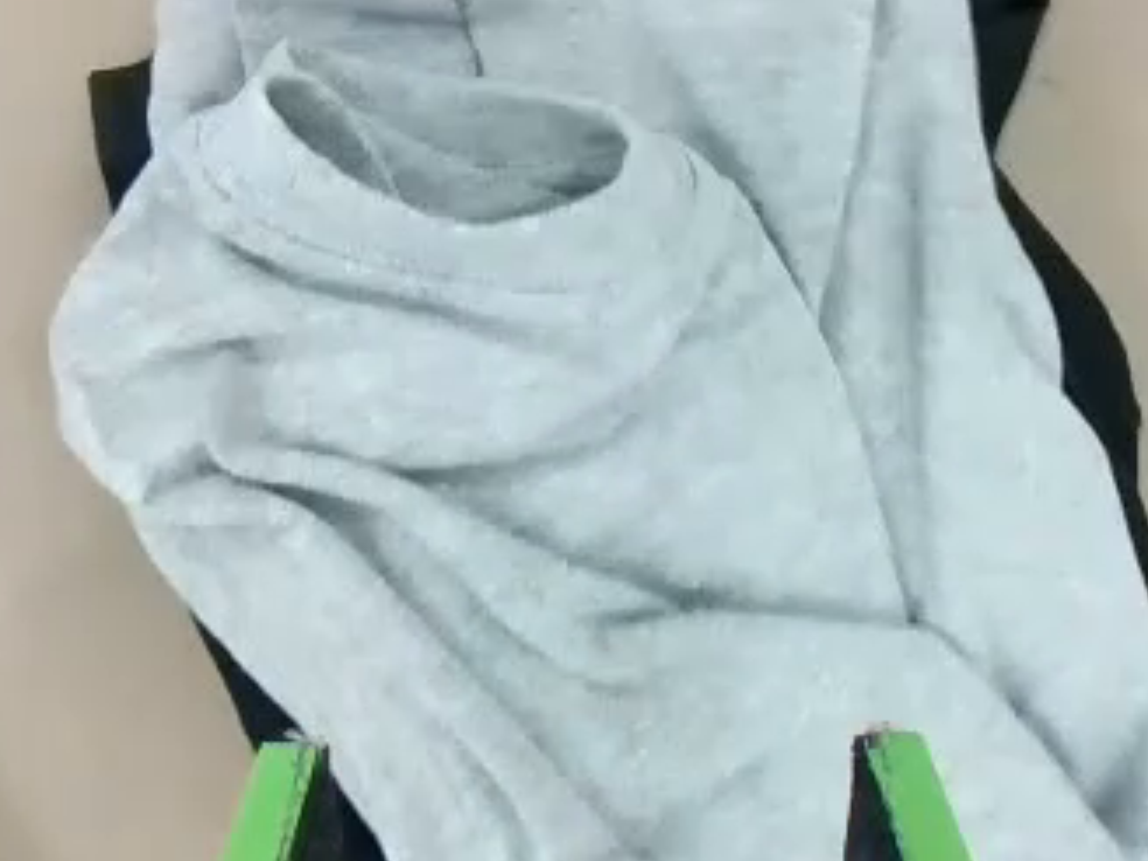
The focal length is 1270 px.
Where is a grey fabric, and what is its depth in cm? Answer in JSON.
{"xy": [554, 334], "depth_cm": 22.5}
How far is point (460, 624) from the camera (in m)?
0.241
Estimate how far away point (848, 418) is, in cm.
24.7
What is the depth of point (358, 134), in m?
0.229
